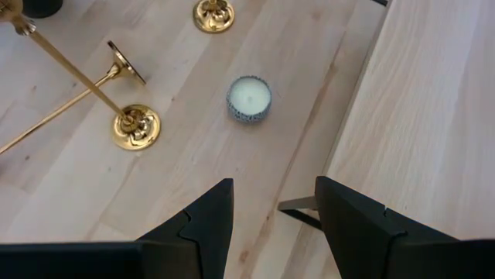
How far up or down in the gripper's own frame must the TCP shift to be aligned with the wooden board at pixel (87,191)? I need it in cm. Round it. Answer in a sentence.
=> It's 11 cm down.
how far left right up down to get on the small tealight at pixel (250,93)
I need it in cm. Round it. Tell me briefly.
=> About 1 cm left and 0 cm up.
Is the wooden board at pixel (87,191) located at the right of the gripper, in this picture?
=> No.
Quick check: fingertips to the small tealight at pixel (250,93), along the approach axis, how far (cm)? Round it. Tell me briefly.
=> 25 cm.
